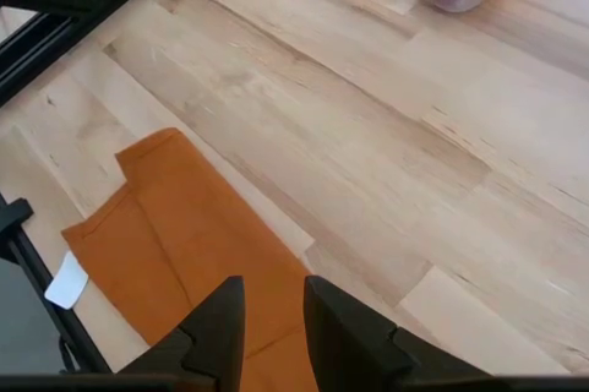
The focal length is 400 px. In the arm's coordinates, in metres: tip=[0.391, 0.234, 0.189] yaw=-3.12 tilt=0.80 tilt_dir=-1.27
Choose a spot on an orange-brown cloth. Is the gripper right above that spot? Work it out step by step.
Orange-brown cloth: pixel (184, 233)
Spot straight below the gripper: (331, 353)
Offset right in the picture ≈ -0.121 m
Offset up in the picture ≈ 0.105 m
Picture right, in the arm's axes = (cos(yaw), sin(yaw)) = (cos(-3.12), sin(-3.12)) = (-1.000, -0.022)
Picture up, in the arm's axes = (-sin(yaw), cos(yaw)) = (0.022, -1.000)
Move = offset right * picture right + offset up * picture up = -0.121 * (-1.000, -0.022) + 0.105 * (0.022, -1.000) = (0.123, -0.102) m
Target = tip + move = (0.391, 0.234) + (0.123, -0.102) = (0.514, 0.132) m
Length of the move = sqrt(0.123^2 + (-0.102)^2) = 0.160 m
Lined up (within 0.02 m)? 0.160 >= 0.02, so no
